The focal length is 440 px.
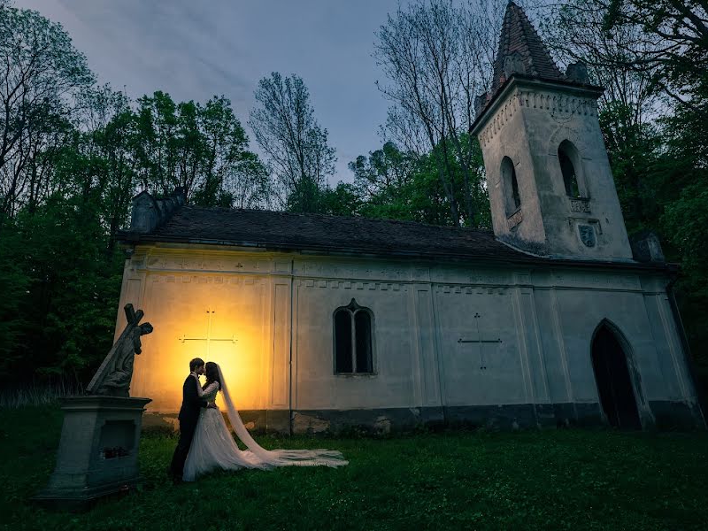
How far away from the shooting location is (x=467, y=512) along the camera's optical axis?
5.59 metres

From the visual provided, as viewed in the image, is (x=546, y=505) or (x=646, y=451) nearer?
(x=546, y=505)

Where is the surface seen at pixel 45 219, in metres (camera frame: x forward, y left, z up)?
(20.09, 14.40, 2.17)

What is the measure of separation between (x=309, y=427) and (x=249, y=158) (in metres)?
23.0

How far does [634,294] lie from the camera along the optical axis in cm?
1575

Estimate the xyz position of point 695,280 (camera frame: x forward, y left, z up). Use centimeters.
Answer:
(1617, -1245, -53)

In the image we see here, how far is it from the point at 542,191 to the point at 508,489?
41.2 ft

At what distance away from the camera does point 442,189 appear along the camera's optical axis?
2988 cm

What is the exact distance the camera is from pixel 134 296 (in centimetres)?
1168

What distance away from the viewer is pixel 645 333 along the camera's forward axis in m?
15.3

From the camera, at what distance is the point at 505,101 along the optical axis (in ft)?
59.3

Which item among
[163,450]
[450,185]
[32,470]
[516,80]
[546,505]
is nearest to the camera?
[546,505]

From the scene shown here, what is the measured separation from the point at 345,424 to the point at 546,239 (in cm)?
966

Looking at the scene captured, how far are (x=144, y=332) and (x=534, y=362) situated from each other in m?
11.6

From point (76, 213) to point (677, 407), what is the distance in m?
28.1

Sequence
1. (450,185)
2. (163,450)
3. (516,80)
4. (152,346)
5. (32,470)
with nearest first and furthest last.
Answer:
(32,470) → (163,450) → (152,346) → (516,80) → (450,185)

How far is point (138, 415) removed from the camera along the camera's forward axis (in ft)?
22.9

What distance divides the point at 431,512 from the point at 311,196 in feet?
80.4

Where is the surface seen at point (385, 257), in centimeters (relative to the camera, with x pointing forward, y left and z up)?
(1368, -98, 24)

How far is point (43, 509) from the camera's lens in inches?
218

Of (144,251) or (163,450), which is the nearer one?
(163,450)

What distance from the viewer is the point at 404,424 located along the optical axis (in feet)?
40.9

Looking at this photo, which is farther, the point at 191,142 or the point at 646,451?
the point at 191,142
